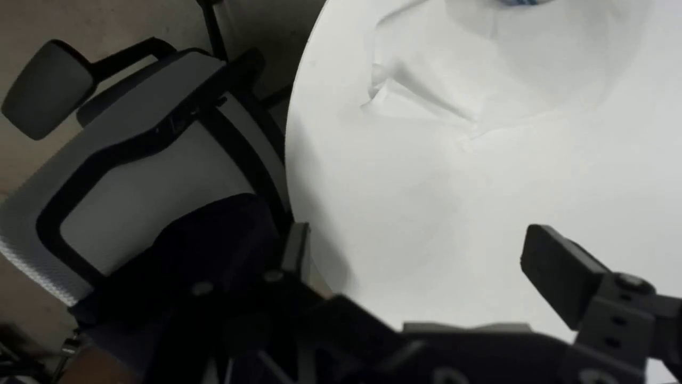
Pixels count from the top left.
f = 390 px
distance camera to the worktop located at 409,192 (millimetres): 570
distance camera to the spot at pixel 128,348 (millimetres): 343
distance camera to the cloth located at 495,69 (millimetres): 423
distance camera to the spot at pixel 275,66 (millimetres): 1336
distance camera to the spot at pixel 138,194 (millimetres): 496
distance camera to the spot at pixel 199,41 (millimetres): 1321
